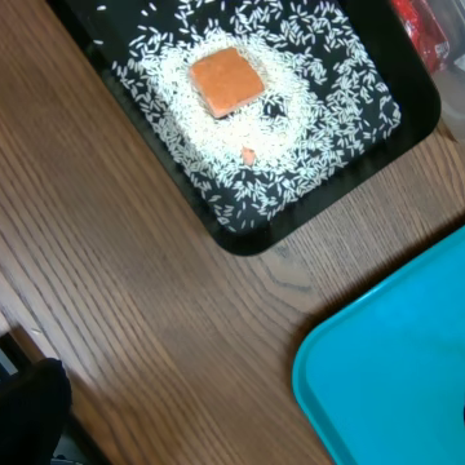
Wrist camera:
Robot self-check: advance 50 cm in gripper direction; still short of the black tray @ <91, 25>? -> No
How far must the end effector travel sideways and vertically to aim directly at the black tray @ <91, 25>? -> 12.1 cm left / 7.5 cm up
